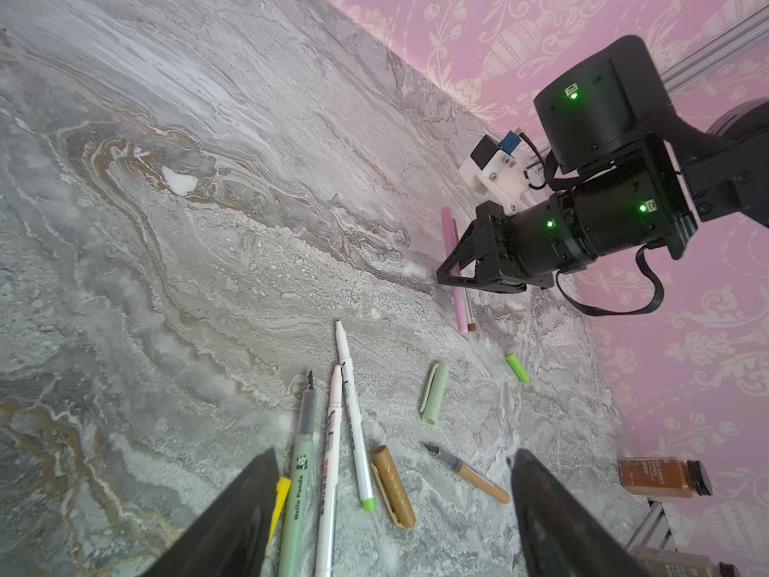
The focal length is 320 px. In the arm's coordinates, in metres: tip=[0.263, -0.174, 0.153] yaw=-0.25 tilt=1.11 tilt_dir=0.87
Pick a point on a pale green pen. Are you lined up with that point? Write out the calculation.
Pale green pen: pixel (301, 464)
Where the gripper would land if lowered straight down: (231, 467)
Offset right in the image ≈ 0.039 m
Offset up in the image ≈ 0.002 m
Image right, in the arm's axes = (cos(yaw), sin(yaw)) = (cos(-0.25), sin(-0.25)) = (0.969, -0.247)
Image up, in the arm's axes = (-sin(yaw), cos(yaw)) = (0.247, 0.969)
Move = offset right * image right + offset up * image up = 0.039 * (0.969, -0.247) + 0.002 * (0.247, 0.969) = (0.038, -0.008) m
New position = tip + move = (0.263, -0.174) + (0.038, -0.008) = (0.301, -0.182) m
Length of the move = sqrt(0.038^2 + (-0.008)^2) = 0.039 m
Lined up (within 0.02 m)? 0.039 >= 0.02, so no
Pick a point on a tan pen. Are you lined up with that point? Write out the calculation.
Tan pen: pixel (471, 475)
Where the gripper would land if lowered straight down: (231, 467)
Offset right in the image ≈ 0.210 m
Offset up in the image ≈ -0.008 m
Image right, in the arm's axes = (cos(yaw), sin(yaw)) = (cos(-0.25), sin(-0.25)) = (0.969, -0.247)
Image up, in the arm's axes = (-sin(yaw), cos(yaw)) = (0.247, 0.969)
Move = offset right * image right + offset up * image up = 0.210 * (0.969, -0.247) + (-0.008) * (0.247, 0.969) = (0.202, -0.060) m
New position = tip + move = (0.263, -0.174) + (0.202, -0.060) = (0.465, -0.234) m
Length of the move = sqrt(0.202^2 + (-0.060)^2) = 0.211 m
Lined up (within 0.02 m)? 0.211 >= 0.02, so no
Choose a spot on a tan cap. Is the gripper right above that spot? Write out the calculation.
Tan cap: pixel (394, 487)
Where the gripper would land if lowered straight down: (231, 467)
Offset right in the image ≈ 0.117 m
Offset up in the image ≈ -0.013 m
Image right, in the arm's axes = (cos(yaw), sin(yaw)) = (cos(-0.25), sin(-0.25)) = (0.969, -0.247)
Image up, in the arm's axes = (-sin(yaw), cos(yaw)) = (0.247, 0.969)
Move = offset right * image right + offset up * image up = 0.117 * (0.969, -0.247) + (-0.013) * (0.247, 0.969) = (0.110, -0.041) m
New position = tip + move = (0.263, -0.174) + (0.110, -0.041) = (0.373, -0.215) m
Length of the move = sqrt(0.110^2 + (-0.041)^2) = 0.117 m
Lined up (within 0.02 m)? 0.117 >= 0.02, so no
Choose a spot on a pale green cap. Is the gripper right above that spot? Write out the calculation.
Pale green cap: pixel (433, 392)
Where the gripper would land if lowered straight down: (231, 467)
Offset right in the image ≈ 0.166 m
Offset up in the image ≈ 0.057 m
Image right, in the arm's axes = (cos(yaw), sin(yaw)) = (cos(-0.25), sin(-0.25)) = (0.969, -0.247)
Image up, in the arm's axes = (-sin(yaw), cos(yaw)) = (0.247, 0.969)
Move = offset right * image right + offset up * image up = 0.166 * (0.969, -0.247) + 0.057 * (0.247, 0.969) = (0.175, 0.014) m
New position = tip + move = (0.263, -0.174) + (0.175, 0.014) = (0.438, -0.160) m
Length of the move = sqrt(0.175^2 + 0.014^2) = 0.176 m
Lined up (within 0.02 m)? 0.176 >= 0.02, so no
